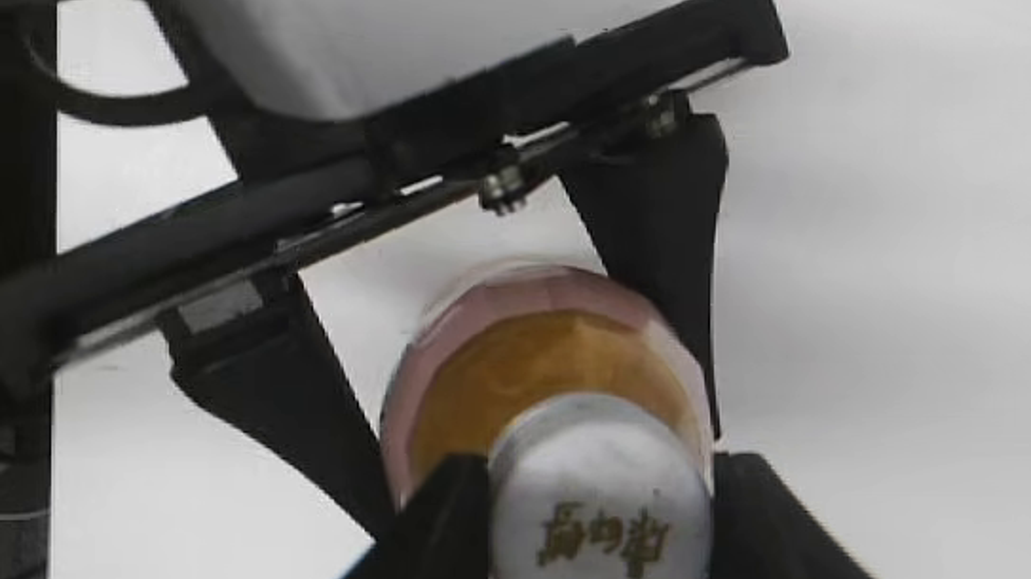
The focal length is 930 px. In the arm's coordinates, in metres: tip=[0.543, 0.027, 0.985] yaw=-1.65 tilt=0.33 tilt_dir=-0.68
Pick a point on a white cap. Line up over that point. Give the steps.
White cap: at (599, 536)
Spot straight below the gripper: (602, 525)
Offset right in the image ≈ -0.002 m
Offset up in the image ≈ 0.003 m
Image right, in the arm's axes = (cos(yaw), sin(yaw)) = (cos(-1.65), sin(-1.65)) = (-0.079, -0.997)
Image up, in the arm's axes = (-sin(yaw), cos(yaw)) = (0.997, -0.079)
Move = offset right × image right + offset up × image up = -0.002 × (-0.079, -0.997) + 0.003 × (0.997, -0.079) = (0.003, 0.002) m
Target = tip + move = (0.543, 0.027) + (0.003, 0.002) = (0.546, 0.029) m
Distance to move = √(0.003² + 0.002²) = 0.004 m
Lined up before the move (within 0.02 m)? 0.004 < 0.02, so yes
